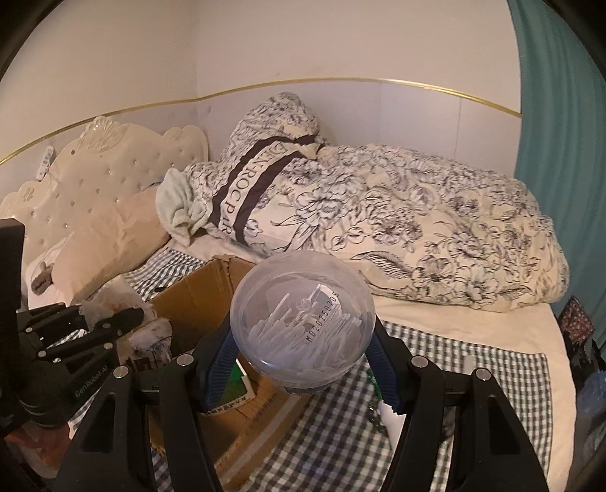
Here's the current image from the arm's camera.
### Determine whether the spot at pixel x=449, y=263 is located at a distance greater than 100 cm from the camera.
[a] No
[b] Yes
a

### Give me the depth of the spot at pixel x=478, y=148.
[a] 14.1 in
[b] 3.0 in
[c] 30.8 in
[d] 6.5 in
c

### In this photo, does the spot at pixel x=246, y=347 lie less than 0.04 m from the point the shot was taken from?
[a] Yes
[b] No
b

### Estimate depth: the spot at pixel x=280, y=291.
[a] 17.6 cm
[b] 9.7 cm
b

